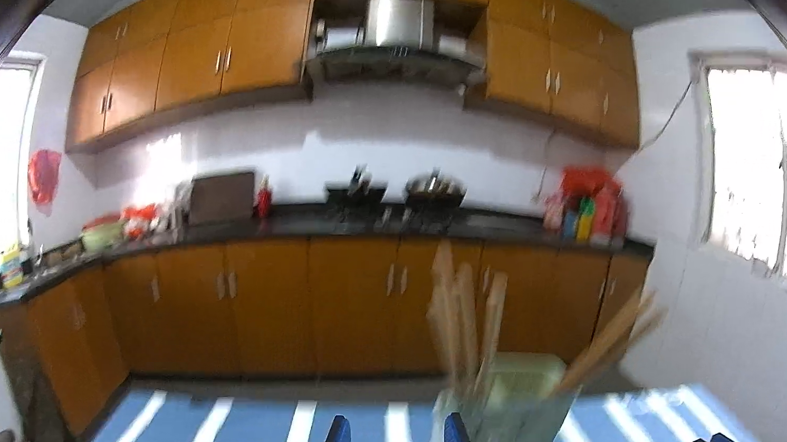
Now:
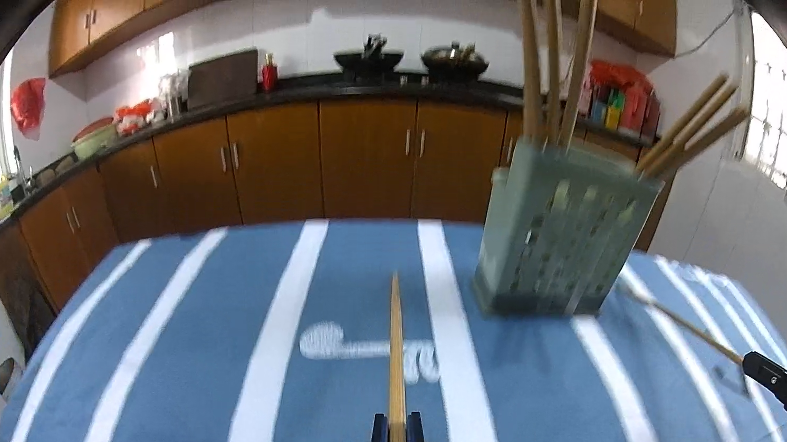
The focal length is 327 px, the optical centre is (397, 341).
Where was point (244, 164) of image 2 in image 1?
[240, 295]
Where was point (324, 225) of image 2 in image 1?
[312, 409]
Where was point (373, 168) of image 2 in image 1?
[359, 306]
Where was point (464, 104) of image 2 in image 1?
[442, 239]
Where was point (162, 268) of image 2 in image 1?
[179, 434]
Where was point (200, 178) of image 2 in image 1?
[199, 301]
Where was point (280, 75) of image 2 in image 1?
[275, 199]
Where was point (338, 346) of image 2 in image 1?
out of view
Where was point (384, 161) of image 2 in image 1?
[368, 299]
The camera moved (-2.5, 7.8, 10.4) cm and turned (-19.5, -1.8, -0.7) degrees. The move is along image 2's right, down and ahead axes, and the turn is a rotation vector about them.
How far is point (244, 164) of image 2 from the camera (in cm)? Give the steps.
Same point in image 1: (240, 295)
Lens distortion: too large to triangulate
Estimated depth ≈ 108.7 cm
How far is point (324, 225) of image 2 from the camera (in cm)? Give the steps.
Same point in image 1: (312, 409)
Lens distortion: too large to triangulate
Estimated depth ≈ 35.9 cm
